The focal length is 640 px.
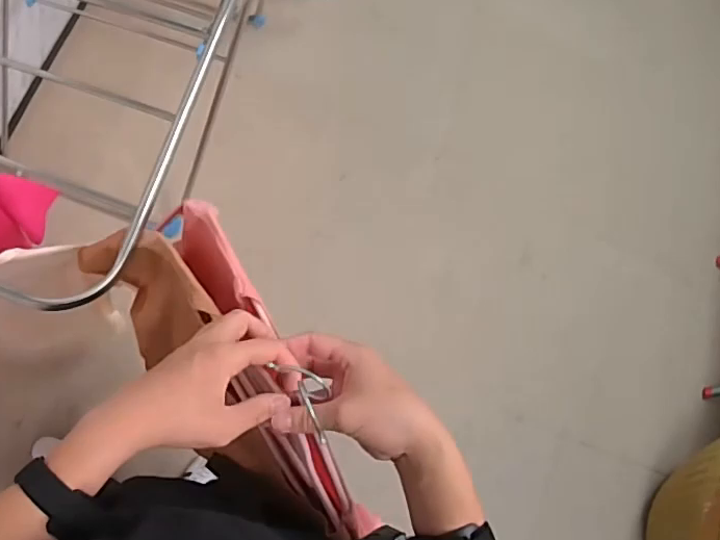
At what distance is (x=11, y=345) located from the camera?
1.188 meters

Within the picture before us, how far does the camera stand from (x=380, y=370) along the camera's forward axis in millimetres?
471

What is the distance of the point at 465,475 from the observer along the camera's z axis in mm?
446

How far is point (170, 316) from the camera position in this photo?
65.8 centimetres

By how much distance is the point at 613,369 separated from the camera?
196.0 centimetres

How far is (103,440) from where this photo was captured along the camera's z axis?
0.384 m

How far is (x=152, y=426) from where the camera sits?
15.63 inches

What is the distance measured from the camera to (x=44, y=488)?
0.355 metres

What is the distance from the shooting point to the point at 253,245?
5.343ft
